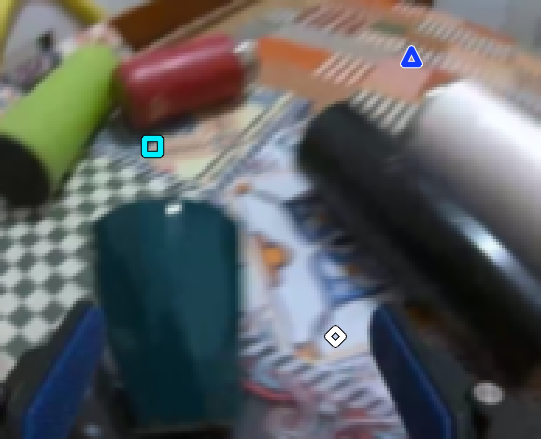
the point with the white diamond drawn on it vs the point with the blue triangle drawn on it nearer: the point with the white diamond drawn on it
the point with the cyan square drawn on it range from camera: 32.8 cm
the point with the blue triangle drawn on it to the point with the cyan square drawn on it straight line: 77.8 cm
